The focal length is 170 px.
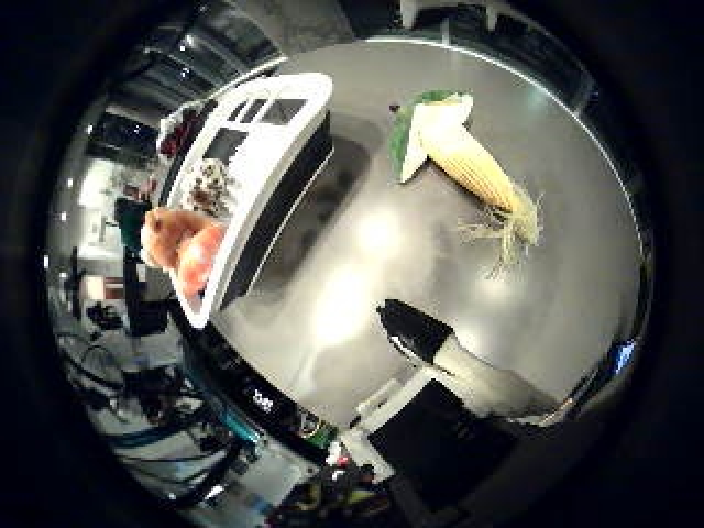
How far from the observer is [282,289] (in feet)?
0.878

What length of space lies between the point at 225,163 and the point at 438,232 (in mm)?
459

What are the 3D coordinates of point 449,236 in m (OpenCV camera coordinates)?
(0.133, -0.031, 0.195)

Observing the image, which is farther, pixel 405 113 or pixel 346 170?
pixel 346 170

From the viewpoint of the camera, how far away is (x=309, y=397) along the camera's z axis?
24.3cm

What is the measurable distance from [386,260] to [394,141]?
0.523 ft

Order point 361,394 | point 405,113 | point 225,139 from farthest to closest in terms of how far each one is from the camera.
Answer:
point 225,139
point 361,394
point 405,113

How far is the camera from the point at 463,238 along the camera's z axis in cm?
18.9

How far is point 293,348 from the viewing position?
0.841ft

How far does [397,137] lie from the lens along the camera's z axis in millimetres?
178

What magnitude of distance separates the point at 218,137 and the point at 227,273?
319mm

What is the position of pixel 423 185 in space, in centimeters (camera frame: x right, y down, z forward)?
(10.5, -10.3, 20.7)

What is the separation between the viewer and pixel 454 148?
145mm

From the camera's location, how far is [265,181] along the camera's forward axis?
0.133m

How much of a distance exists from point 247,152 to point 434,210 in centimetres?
39.1

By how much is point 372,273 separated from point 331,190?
14.5cm

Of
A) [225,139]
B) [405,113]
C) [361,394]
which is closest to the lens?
[405,113]

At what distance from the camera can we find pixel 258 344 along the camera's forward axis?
282 millimetres

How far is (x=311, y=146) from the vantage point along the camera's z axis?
0.170m

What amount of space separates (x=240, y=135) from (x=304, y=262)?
0.339 m

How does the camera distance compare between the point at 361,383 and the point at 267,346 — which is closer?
the point at 361,383

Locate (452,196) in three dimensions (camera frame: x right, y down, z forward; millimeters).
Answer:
(142, -86, 195)

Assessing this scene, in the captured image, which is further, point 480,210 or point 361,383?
point 361,383
